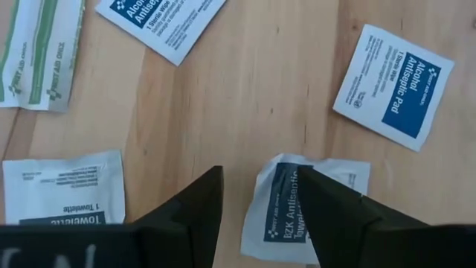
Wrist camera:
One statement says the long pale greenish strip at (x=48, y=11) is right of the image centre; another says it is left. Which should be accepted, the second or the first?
the second
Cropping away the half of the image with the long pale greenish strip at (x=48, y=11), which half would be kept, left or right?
right
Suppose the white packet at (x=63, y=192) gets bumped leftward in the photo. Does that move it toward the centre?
no
